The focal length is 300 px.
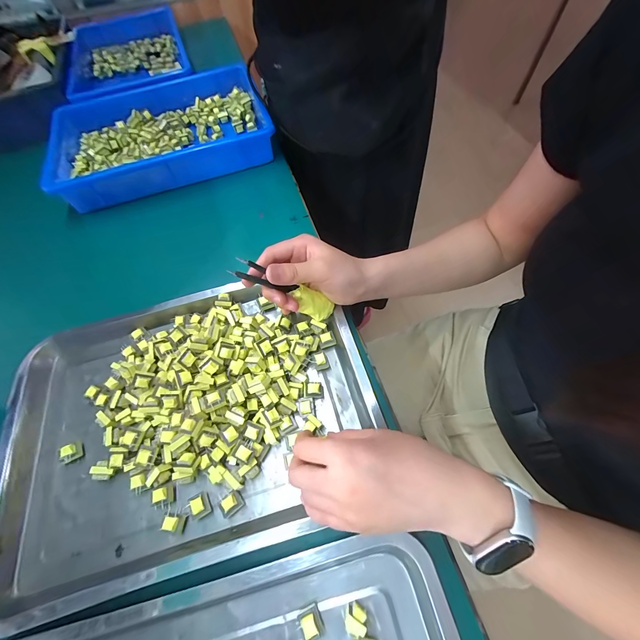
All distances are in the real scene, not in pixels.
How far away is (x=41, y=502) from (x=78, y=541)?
5.9 centimetres

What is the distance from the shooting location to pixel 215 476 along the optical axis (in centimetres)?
28.7

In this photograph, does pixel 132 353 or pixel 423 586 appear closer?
pixel 423 586

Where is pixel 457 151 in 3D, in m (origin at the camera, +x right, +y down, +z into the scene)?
(0.797, -0.973, 1.712)

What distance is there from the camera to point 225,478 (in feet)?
0.94

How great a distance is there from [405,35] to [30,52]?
763mm

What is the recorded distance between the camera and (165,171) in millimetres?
482

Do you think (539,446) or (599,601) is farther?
(539,446)

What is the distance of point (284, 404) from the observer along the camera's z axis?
317mm

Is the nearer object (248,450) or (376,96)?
(248,450)

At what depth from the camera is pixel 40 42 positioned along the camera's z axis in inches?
23.36

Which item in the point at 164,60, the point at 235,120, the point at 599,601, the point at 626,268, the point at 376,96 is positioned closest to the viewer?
the point at 599,601

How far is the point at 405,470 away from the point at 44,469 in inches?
14.43

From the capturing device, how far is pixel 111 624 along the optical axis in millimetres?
240

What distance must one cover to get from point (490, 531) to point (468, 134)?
6.604 feet

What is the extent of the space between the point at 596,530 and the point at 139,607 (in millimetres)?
380

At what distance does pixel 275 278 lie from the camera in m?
0.29

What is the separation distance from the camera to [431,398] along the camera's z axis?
0.45 meters

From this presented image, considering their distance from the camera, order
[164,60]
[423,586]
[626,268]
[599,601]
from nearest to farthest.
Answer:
[599,601]
[423,586]
[626,268]
[164,60]

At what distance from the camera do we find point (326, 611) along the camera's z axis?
0.25 metres

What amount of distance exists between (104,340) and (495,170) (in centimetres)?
217.6

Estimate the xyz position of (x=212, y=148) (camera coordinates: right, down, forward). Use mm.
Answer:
(-171, -273, 471)

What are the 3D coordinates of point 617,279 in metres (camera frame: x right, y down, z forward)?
(0.299, -0.041, 0.298)
